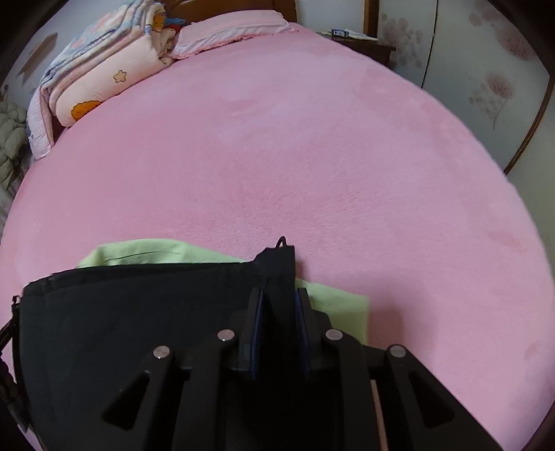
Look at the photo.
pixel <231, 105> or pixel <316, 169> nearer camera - Pixel <316, 169>.
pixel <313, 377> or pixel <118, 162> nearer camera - Pixel <313, 377>.
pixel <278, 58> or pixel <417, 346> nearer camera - Pixel <417, 346>.
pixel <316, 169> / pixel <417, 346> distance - 19.0 centimeters.
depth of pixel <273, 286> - 13.9 centimeters.
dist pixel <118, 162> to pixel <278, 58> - 49.0 centimeters.
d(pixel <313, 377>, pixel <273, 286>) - 7.8 centimeters.
